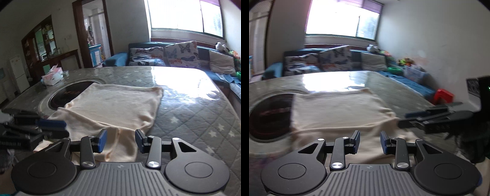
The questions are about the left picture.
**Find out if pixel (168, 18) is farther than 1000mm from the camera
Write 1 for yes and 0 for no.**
1

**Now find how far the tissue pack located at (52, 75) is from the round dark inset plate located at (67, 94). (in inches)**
10.3

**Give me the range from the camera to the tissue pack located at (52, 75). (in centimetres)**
56.7

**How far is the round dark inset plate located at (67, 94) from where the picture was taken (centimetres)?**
44.2

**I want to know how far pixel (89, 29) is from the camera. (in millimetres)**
3260

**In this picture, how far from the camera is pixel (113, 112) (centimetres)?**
28.5

